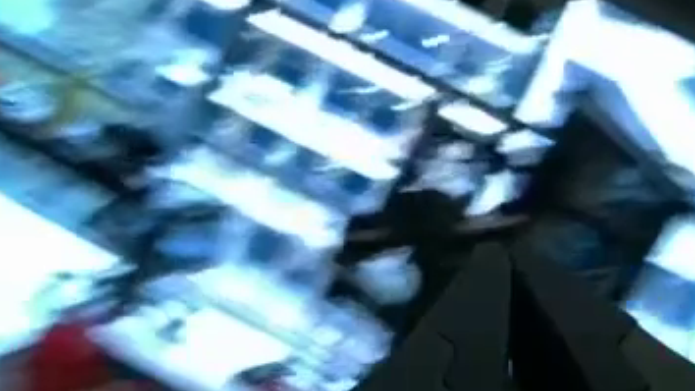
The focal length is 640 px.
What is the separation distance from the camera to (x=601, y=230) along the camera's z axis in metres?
2.563

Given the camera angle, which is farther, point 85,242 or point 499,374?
point 85,242

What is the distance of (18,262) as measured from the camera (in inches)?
110.51

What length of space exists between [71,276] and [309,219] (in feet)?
3.236

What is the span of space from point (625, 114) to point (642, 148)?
0.161 m

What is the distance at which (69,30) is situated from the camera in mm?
2904

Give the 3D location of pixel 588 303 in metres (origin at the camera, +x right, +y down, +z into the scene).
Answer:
(0.030, 0.014, 0.077)

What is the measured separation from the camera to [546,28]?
8.633 feet

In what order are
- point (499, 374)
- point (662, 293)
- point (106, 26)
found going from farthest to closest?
point (106, 26), point (662, 293), point (499, 374)

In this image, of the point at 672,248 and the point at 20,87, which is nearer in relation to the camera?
the point at 672,248

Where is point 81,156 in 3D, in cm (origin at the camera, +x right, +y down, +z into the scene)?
(-110.1, -17.1, 285.4)

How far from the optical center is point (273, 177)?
272.0cm

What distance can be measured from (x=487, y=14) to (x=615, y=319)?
2.778 metres

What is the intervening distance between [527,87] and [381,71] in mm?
624

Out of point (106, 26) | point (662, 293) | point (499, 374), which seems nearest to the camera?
point (499, 374)

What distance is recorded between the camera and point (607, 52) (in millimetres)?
2593

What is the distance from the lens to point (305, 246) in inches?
105.30

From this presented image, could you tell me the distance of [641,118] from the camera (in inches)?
100.62

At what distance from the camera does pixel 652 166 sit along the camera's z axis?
8.332 feet

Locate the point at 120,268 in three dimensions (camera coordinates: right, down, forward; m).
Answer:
(-0.898, 0.288, 2.747)

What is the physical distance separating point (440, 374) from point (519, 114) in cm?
267.3

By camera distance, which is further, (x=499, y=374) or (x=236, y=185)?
(x=236, y=185)

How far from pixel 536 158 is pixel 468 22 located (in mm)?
656
